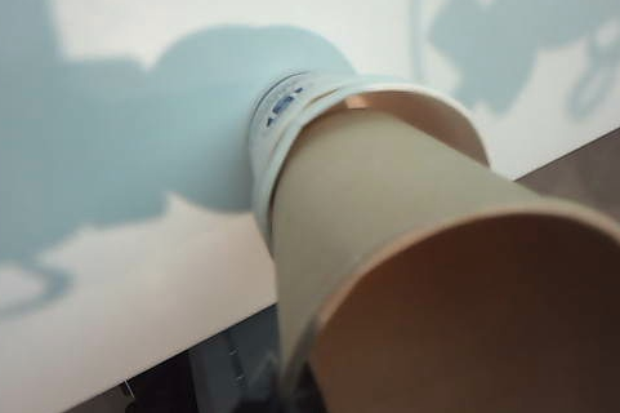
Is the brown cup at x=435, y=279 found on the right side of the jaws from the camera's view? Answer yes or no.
Yes.
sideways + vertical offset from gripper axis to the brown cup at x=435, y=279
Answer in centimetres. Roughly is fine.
Right: 3 cm and down: 3 cm.
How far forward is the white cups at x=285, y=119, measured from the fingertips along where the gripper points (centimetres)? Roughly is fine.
About 10 cm.
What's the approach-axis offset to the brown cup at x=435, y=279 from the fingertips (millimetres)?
About 61 mm.
